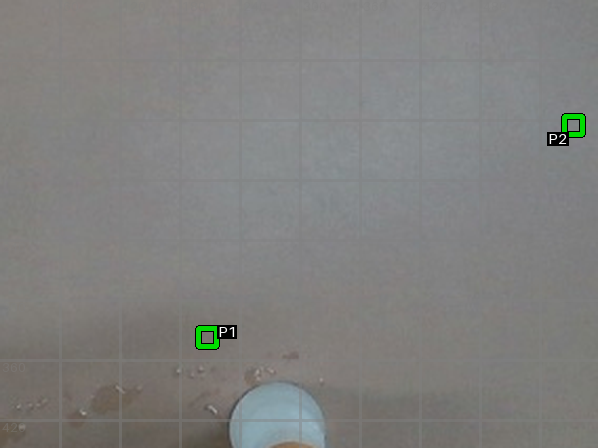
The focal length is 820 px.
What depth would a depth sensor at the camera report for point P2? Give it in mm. 643mm
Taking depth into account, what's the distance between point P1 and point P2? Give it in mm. 323mm
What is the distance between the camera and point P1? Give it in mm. 617mm
